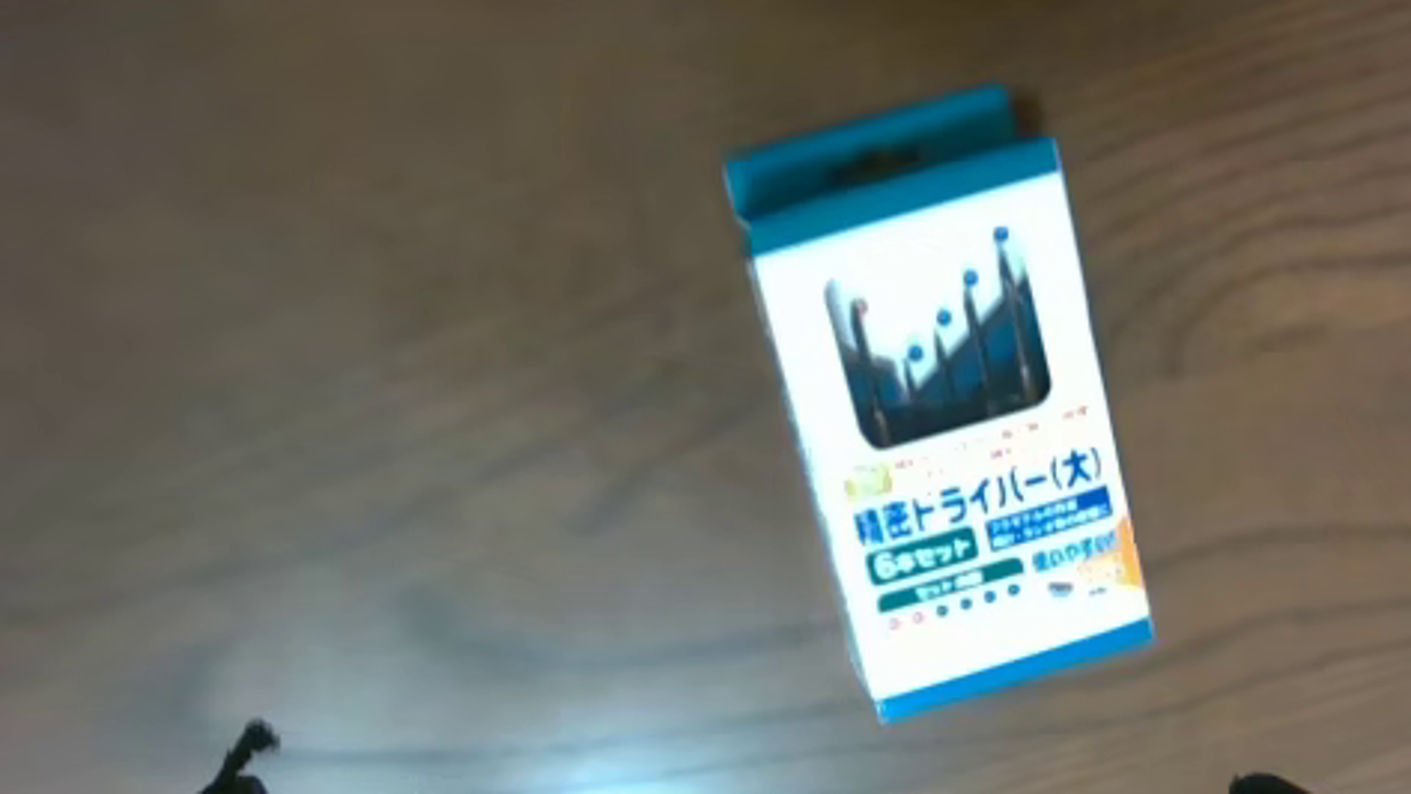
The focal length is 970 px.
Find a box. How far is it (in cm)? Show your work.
Pixel: (902, 207)
Edges: (878, 118), (1027, 678)
Span in the image = sqrt((1027 - 878)**2 + (678 - 118)**2) = 579 px
Physical span ~ 14.8 cm
Distance from the camera = focal length * physical span / span in the image = 970 * 14.8 / 579 = 24.8 cm
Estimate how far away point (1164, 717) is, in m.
0.281
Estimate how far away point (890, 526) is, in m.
0.242
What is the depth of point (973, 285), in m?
0.232
